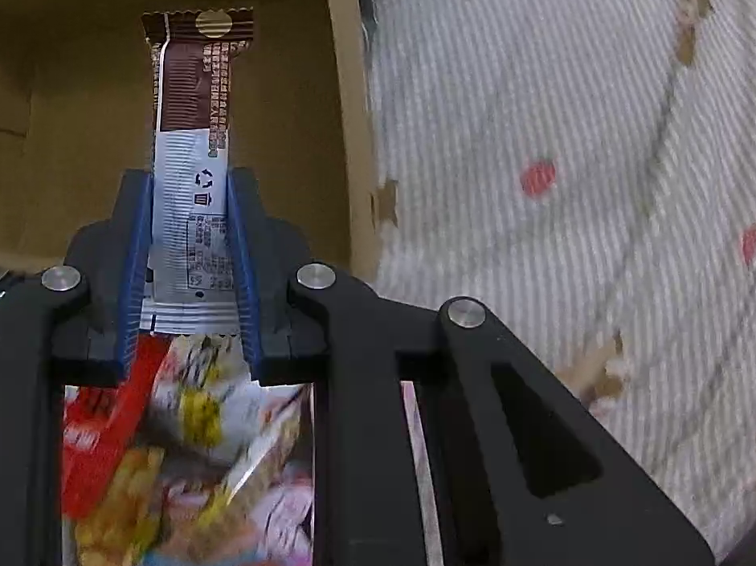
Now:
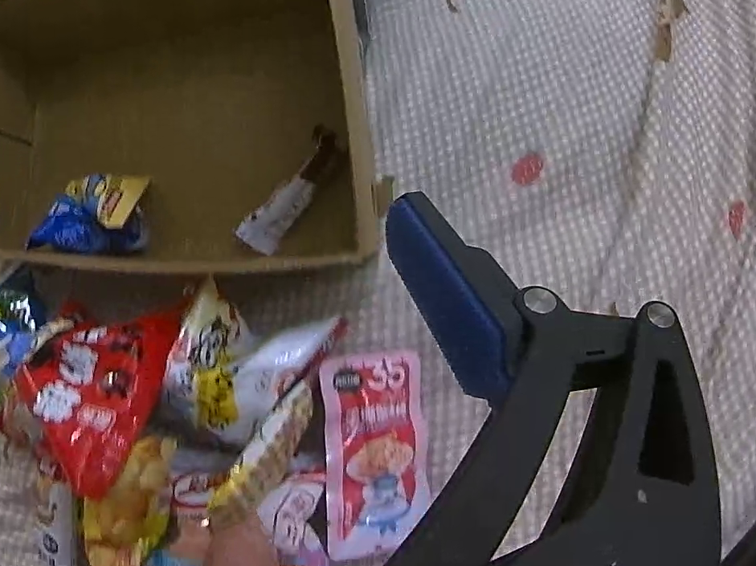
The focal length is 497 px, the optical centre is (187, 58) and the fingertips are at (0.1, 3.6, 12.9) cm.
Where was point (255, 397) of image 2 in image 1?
[241, 424]
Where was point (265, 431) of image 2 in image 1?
[251, 454]
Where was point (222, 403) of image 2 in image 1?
[207, 430]
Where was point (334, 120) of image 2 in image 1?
[334, 117]
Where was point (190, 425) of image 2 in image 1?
[176, 440]
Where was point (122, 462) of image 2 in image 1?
[108, 475]
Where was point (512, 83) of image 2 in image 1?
[525, 81]
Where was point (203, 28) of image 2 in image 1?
[200, 14]
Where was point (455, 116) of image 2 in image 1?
[464, 115]
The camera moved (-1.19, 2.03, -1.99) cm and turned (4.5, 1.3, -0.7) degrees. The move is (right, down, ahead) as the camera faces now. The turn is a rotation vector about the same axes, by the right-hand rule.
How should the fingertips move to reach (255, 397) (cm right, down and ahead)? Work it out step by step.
Match in image 1: (241, 424)
Lens distortion: too large to triangulate
Estimated depth ≈ 18.0 cm
Right of the camera ≈ 3.0 cm
Down from the camera ≈ 15.0 cm
From the fingertips = (right, down, depth) - fingertips = (3.0, 15.0, 18.0) - (0.1, 3.6, 12.9) = (2.9, 11.4, 5.1) cm
Between the fingers? no
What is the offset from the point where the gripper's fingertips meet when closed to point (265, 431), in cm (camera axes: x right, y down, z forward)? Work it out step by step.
Match in image 1: (251, 454)
Lens distortion: too large to triangulate
Estimated depth ≈ 16.4 cm
Right of the camera ≈ 3.3 cm
Down from the camera ≈ 15.8 cm
From the fingertips = (right, down, depth) - fingertips = (3.3, 15.8, 16.4) - (0.1, 3.6, 12.9) = (3.2, 12.2, 3.5) cm
Between the fingers? no
